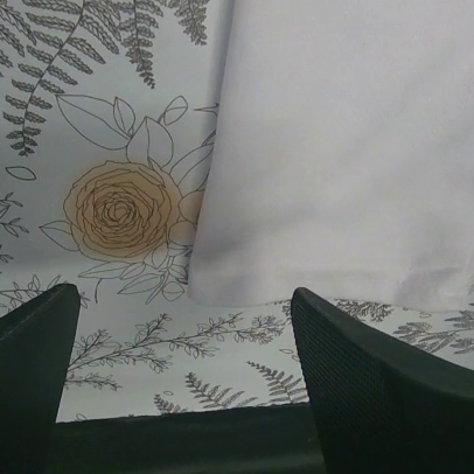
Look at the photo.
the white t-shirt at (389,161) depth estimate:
17 cm
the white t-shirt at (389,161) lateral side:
right
